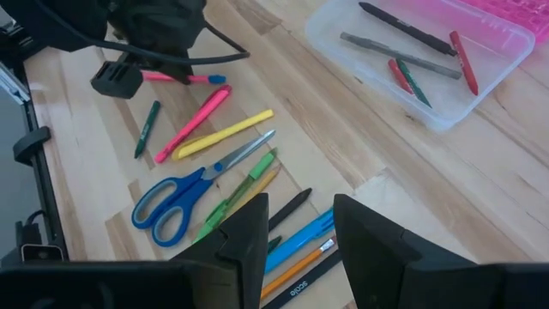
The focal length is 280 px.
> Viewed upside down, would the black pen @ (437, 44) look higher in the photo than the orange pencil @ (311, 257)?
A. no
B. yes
A
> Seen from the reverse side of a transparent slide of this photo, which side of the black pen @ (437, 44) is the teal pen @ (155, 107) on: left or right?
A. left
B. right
B
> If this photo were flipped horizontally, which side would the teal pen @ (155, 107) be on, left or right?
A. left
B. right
B
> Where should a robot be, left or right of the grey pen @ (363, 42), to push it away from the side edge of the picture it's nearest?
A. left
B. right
B
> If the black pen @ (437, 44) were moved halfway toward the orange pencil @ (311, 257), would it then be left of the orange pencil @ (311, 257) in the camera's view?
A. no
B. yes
A
